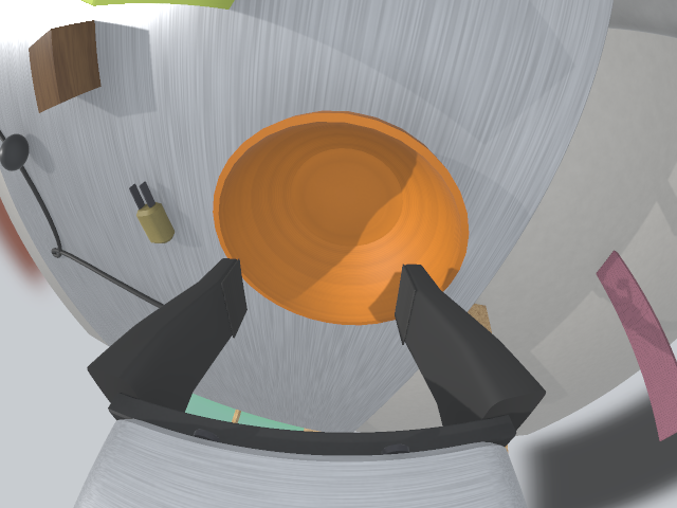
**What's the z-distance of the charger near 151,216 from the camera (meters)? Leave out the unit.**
0.159

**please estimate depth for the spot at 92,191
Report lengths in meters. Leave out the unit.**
0.171

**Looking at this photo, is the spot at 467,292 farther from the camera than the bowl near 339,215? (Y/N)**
Y

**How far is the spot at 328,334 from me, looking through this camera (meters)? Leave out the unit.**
0.241

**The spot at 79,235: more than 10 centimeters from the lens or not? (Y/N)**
Y

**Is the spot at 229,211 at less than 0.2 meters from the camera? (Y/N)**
Y

